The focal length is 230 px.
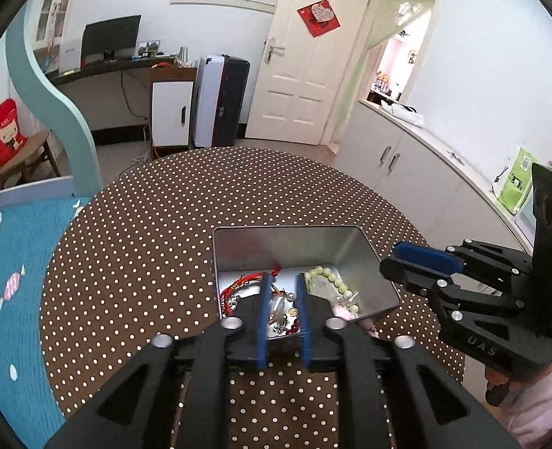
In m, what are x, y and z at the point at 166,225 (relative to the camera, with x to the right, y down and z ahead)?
(-0.130, 0.001, 0.248)

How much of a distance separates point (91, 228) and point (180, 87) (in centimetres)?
128.5

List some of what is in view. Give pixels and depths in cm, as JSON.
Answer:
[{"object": "metal box", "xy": [245, 251], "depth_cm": 20.0}, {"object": "round table", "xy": [134, 244], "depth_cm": 21.5}]

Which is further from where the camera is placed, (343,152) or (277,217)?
(343,152)

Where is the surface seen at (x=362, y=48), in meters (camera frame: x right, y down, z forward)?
(0.830, -1.730, 1.610)

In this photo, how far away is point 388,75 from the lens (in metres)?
3.77

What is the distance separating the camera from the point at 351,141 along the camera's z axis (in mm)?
1221

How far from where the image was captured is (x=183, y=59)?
138.6 centimetres

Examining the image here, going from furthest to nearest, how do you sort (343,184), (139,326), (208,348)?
1. (343,184)
2. (139,326)
3. (208,348)

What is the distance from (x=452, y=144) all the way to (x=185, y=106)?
1.69 m

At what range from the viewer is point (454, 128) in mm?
966

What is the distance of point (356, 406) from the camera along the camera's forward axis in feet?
0.13

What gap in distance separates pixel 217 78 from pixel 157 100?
0.43 meters

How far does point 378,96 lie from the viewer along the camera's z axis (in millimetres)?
4096

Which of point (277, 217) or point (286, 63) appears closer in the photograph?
point (277, 217)

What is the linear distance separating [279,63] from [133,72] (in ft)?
4.18

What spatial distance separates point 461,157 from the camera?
0.97 m

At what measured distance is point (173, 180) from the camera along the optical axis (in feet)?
1.01
